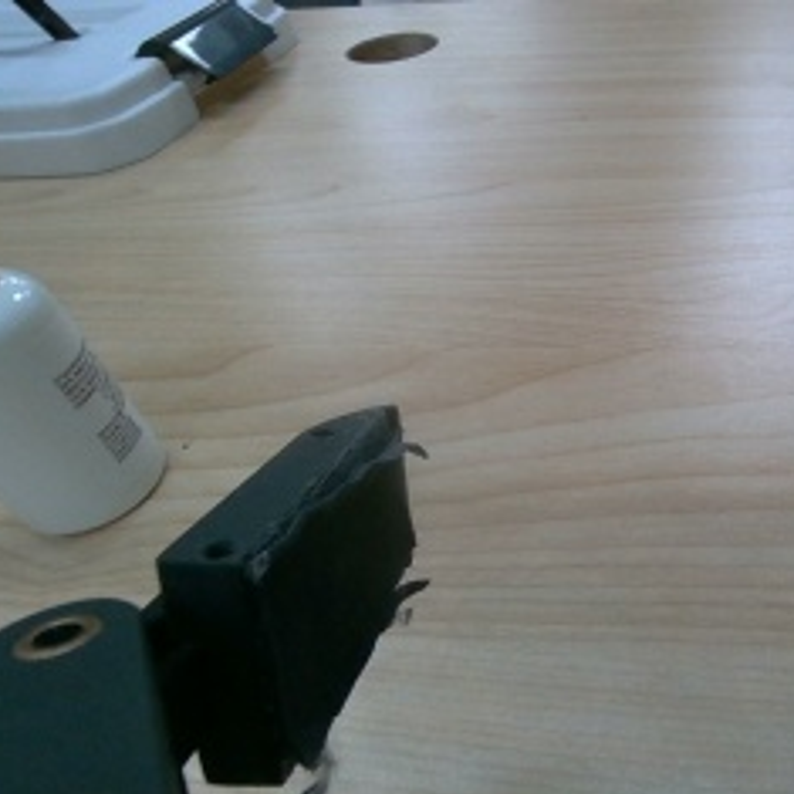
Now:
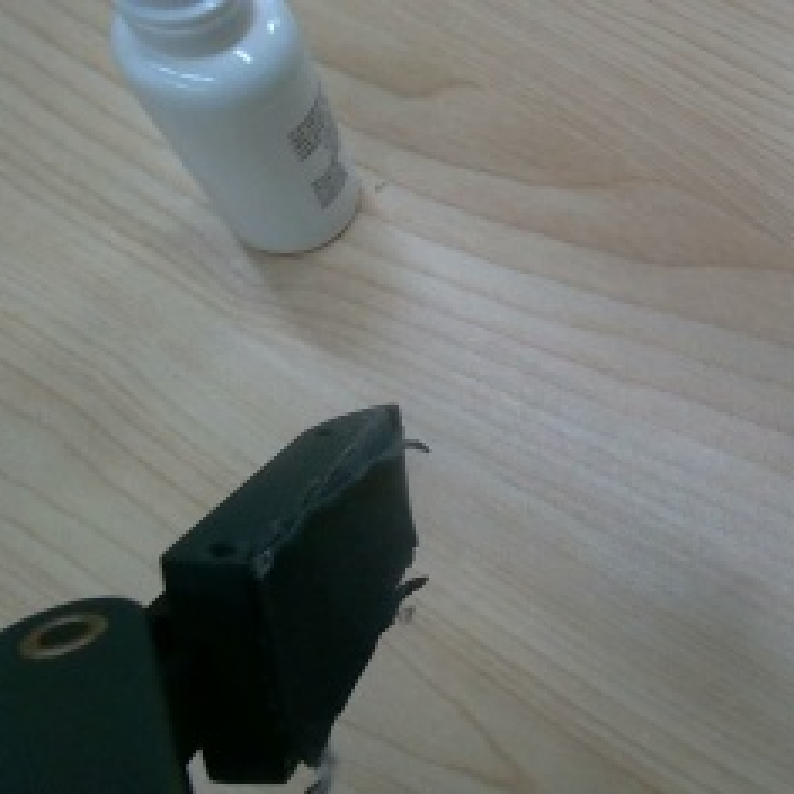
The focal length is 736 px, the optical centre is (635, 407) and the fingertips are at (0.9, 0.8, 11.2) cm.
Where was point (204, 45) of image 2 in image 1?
out of view
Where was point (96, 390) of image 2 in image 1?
out of view
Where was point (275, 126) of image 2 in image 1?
[35, 372]
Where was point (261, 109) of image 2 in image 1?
[14, 355]
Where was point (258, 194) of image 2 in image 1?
[39, 457]
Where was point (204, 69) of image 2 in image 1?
out of view
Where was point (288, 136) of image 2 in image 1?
[54, 382]
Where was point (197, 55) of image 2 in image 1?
out of view
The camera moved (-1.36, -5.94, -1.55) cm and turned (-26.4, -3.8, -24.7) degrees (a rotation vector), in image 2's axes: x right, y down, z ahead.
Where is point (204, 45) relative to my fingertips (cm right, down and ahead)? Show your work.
Match in image 1: out of view, so can't triangulate
Depth by eye ~ 11.9 cm
Right of the camera = (x - centre x) * depth / focal length = (204 - 635) * 11.9 / 736 = -7.0 cm
Down from the camera = (y - centre y) * depth / focal length = (45 - 407) * 11.9 / 736 = -5.9 cm
Offset = (right, down, depth) - fingertips = (-7.0, -5.9, 11.9) - (0.9, 0.8, 11.2) = (-7.9, -6.7, 0.7) cm
If I closed now, would that point be between the fingertips? no
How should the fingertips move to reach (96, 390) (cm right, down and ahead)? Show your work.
Match in image 1: out of view, so can't triangulate
Depth by eye ~ 15.2 cm
Right of the camera ~ -11.3 cm
Down from the camera ~ -0.4 cm
Offset = (right, down, depth) - fingertips = (-11.3, -0.4, 15.2) - (0.9, 0.8, 11.2) = (-12.2, -1.2, 4.0) cm
If I closed now, would that point be between the fingertips? no
